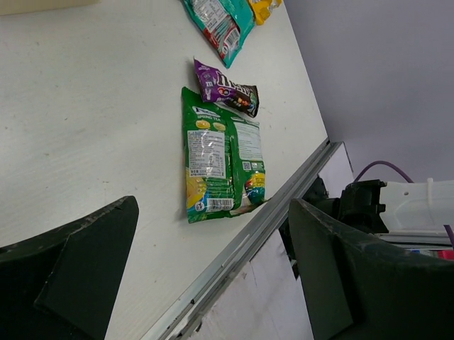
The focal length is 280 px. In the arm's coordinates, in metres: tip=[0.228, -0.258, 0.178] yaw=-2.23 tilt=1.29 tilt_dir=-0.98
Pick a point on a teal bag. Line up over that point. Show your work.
Teal bag: pixel (224, 20)
Going straight down, the gripper lands at: (87, 221)
Gap right in the picture ≈ 0.144 m
Gap up in the picture ≈ 0.299 m
Picture right, in the arm's axes = (cos(yaw), sin(yaw)) = (cos(-2.23), sin(-2.23)) = (-0.612, -0.790)
Picture up, in the arm's axes = (-sin(yaw), cos(yaw)) = (0.790, -0.612)
Move = gap right × picture right + gap up × picture up = 0.144 × (-0.612, -0.790) + 0.299 × (0.790, -0.612) = (0.148, -0.297) m
Goal = tip + move = (0.228, -0.258) + (0.148, -0.297) = (0.376, -0.555) m
Length of the move = √(0.148² + (-0.297)²) = 0.332 m
Lined up before moving (within 0.02 m)? 0.332 ≥ 0.02, so no
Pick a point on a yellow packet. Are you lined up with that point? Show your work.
Yellow packet: pixel (260, 12)
Going straight down, the gripper lands at: (87, 221)
Gap right in the picture ≈ 0.225 m
Gap up in the picture ≈ 0.368 m
Picture right, in the arm's axes = (cos(yaw), sin(yaw)) = (cos(-2.23), sin(-2.23)) = (-0.612, -0.790)
Picture up, in the arm's axes = (-sin(yaw), cos(yaw)) = (0.790, -0.612)
Move = gap right × picture right + gap up × picture up = 0.225 × (-0.612, -0.790) + 0.368 × (0.790, -0.612) = (0.153, -0.403) m
Goal = tip + move = (0.228, -0.258) + (0.153, -0.403) = (0.381, -0.661) m
Length of the move = √(0.153² + (-0.403)²) = 0.431 m
Lined up (within 0.02 m)? 0.431 ≥ 0.02, so no
